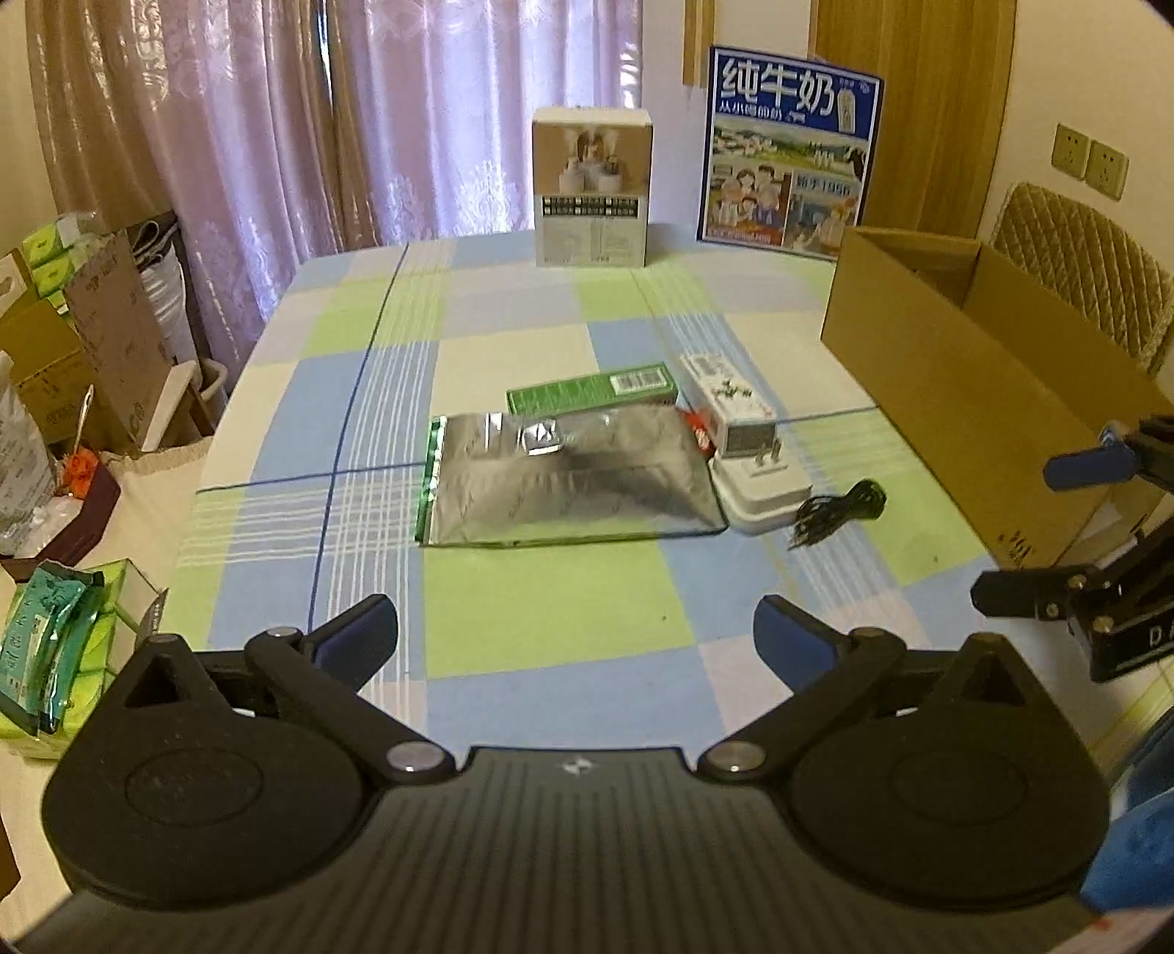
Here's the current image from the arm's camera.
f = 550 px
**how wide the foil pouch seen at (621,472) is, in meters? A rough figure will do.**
Roughly 0.08 meters

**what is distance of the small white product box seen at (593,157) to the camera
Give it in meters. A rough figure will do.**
Roughly 0.53 meters

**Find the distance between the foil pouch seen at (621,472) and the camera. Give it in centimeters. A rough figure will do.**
Roughly 32 centimeters

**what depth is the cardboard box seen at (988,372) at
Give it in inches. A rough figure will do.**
Roughly 12 inches

